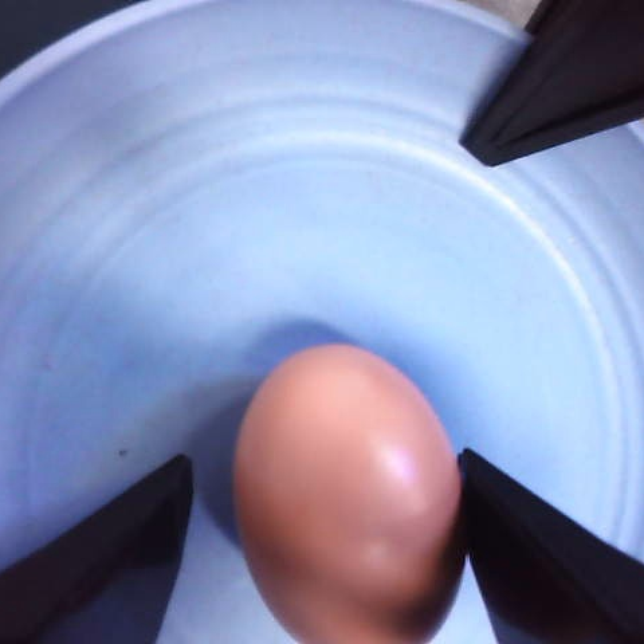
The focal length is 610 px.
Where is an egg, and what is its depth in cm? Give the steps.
Position in the image: (348, 472)
Endpoints: (235, 498), (460, 490)
Size in the image = √((460 - 235)² + (498 - 490)²) = 225 px
Actual size ≈ 4.1 cm
Depth = focal length × actual size / size in the image = 610 × 4.1 / 225 = 11.1 cm
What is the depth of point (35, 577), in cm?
7.9
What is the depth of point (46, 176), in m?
0.12
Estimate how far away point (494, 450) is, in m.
0.15
